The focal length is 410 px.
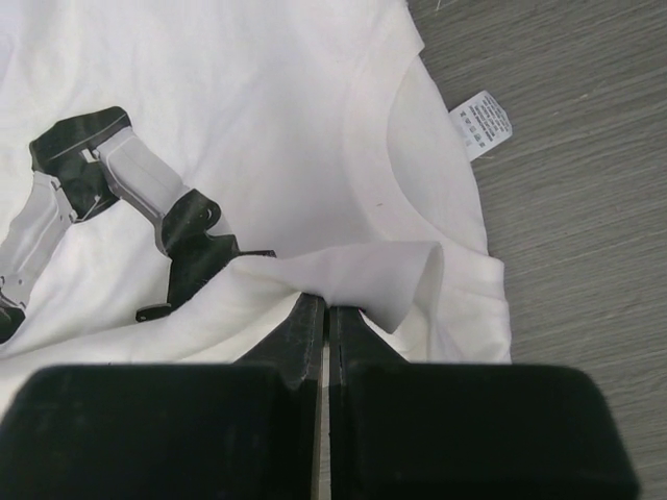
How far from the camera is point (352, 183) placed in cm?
24.2

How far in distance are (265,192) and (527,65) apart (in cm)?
16.4

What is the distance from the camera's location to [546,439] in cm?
3.1

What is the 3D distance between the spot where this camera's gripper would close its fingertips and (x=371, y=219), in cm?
10.3

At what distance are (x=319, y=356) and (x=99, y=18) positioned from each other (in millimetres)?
269

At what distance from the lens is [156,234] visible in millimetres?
263

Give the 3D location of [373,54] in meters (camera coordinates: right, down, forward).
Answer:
(0.022, -0.110, 0.229)

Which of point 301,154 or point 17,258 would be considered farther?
point 17,258

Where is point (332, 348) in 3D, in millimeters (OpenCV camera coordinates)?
(0, 23, 94)

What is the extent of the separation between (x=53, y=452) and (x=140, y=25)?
11.00 inches

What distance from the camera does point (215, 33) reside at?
0.784 ft

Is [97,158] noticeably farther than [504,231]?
Yes

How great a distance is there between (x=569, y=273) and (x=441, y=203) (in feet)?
0.275

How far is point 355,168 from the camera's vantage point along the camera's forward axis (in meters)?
0.240

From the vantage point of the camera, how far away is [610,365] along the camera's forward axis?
0.238 meters

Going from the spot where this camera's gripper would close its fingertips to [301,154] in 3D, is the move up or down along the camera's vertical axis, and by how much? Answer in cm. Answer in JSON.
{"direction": "up", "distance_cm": 7.4}

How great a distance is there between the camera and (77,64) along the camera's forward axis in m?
0.253

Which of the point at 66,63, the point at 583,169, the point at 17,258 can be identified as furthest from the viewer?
the point at 17,258

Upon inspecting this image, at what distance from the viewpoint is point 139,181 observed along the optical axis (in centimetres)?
26.0

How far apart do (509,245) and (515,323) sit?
47 millimetres

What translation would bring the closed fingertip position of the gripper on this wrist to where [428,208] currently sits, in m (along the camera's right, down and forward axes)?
(0.057, -0.041, 0.087)

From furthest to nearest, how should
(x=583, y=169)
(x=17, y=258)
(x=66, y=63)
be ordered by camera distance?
(x=17, y=258) > (x=66, y=63) > (x=583, y=169)

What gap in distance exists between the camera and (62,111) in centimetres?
25.9

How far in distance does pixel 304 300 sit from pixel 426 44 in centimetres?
17.4

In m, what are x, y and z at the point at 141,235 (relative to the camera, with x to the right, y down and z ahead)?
(-0.127, -0.009, 0.265)

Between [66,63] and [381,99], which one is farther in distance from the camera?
[66,63]

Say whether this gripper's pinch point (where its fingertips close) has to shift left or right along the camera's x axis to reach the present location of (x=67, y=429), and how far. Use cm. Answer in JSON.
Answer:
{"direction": "left", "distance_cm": 1.8}
